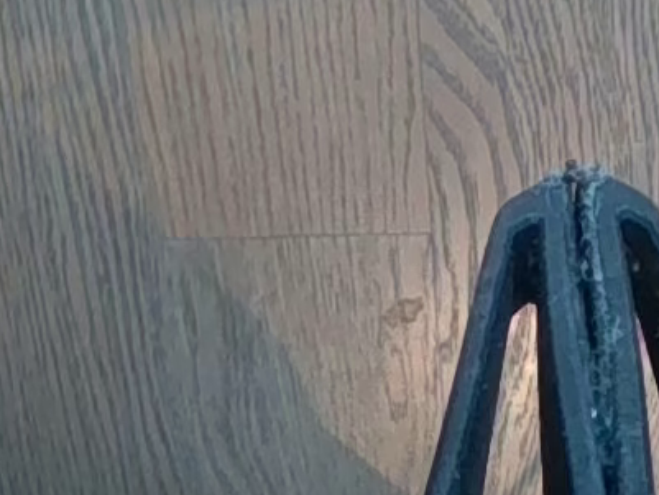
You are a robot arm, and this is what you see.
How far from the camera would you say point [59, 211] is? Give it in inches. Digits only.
19.7
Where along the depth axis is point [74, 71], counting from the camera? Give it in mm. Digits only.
472
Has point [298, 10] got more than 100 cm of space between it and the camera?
Nope
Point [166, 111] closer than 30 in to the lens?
Yep
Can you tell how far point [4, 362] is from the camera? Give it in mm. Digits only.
538
